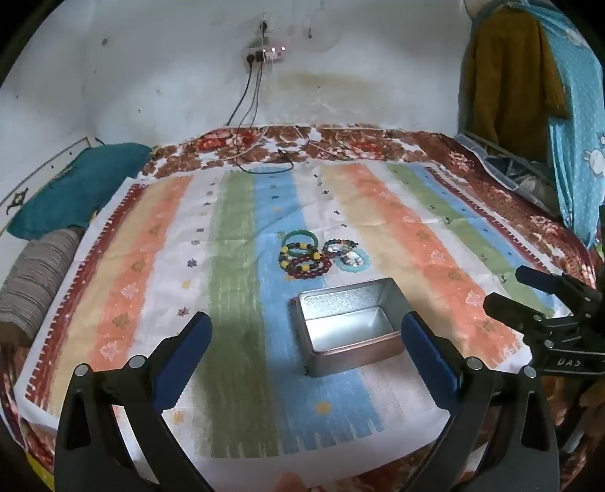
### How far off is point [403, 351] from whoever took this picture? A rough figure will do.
29 cm.

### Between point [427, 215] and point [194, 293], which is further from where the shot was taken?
Point [427, 215].

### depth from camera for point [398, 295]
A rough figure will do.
30 cm.

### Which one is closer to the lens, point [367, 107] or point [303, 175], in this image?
Point [303, 175].

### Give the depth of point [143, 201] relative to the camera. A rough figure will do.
61 cm.

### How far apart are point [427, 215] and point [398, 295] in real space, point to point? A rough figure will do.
40 cm.

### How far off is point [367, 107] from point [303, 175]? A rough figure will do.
64 cm.

